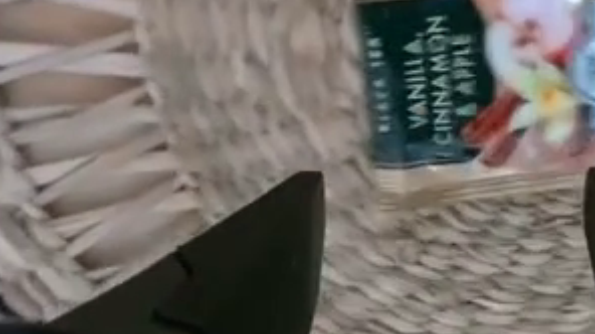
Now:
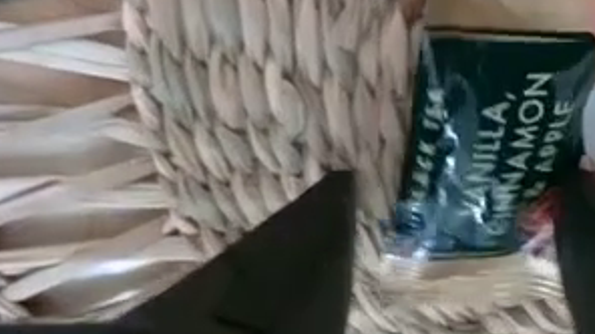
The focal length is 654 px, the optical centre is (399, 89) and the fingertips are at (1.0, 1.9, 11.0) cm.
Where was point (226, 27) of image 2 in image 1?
[203, 33]
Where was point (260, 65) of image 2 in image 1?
[227, 56]
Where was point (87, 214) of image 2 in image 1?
[119, 180]
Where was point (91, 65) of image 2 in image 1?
[117, 69]
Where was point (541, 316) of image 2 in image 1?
[454, 219]
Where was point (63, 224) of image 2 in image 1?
[103, 190]
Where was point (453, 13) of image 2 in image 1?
out of view
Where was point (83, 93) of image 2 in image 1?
[113, 89]
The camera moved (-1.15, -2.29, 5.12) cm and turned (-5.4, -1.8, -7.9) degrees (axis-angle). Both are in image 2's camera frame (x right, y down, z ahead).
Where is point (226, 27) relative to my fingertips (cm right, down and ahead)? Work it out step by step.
In image 1: (203, 33)
Lens distortion: small
Corrected for the turn = (203, 33) rotated by (5.4, 1.8, 7.9) degrees = (236, -54)
Parallax in y = -54 - 27 = -81 px
Pixels from centre = -54 - 89 = -143 px
Depth = (focal length * move down - pixels from centre * move ahead) / parallax = (654 * (-2.29) - (-143) * 5.12) / (-81) = (-1497.66 - (-732.16)) / (-81) = -765.5 / (-81) = 9.5 cm
Right of the camera = (x - centre x) * depth / focal length = (226 - 399) * 9.5 / 654 = -2.5 cm
Down from the camera = (y - centre y) * depth / focal length = (27 - 89) * 9.5 / 654 = -0.9 cm
Offset = (right, down, depth) - fingertips = (-2.5, -0.9, 9.5) - (1.0, 1.9, 11.0) = (-3.5, -2.8, -1.5) cm
Would the fingertips close on that exact spot? no
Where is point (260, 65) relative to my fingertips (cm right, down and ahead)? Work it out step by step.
In image 1: (227, 56)
Lens distortion: small
Corrected for the turn = (227, 56) rotated by (5.4, 1.8, 7.9) degrees = (257, -28)
Parallax in y = -28 - 65 = -93 px
Pixels from centre = -28 - 89 = -117 px
Depth = (focal length * move down - pixels from centre * move ahead) / parallax = (654 * (-2.29) - (-117) * 5.12) / (-93) = (-1497.66 - (-599.04)) / (-93) = -898.62 / (-93) = 9.7 cm
Right of the camera = (x - centre x) * depth / focal length = (260 - 399) * 9.7 / 654 = -2.1 cm
Down from the camera = (y - centre y) * depth / focal length = (65 - 89) * 9.7 / 654 = -0.4 cm
Offset = (right, down, depth) - fingertips = (-2.1, -0.4, 9.7) - (1.0, 1.9, 11.0) = (-3.1, -2.3, -1.3) cm
Would the fingertips close on that exact spot? no
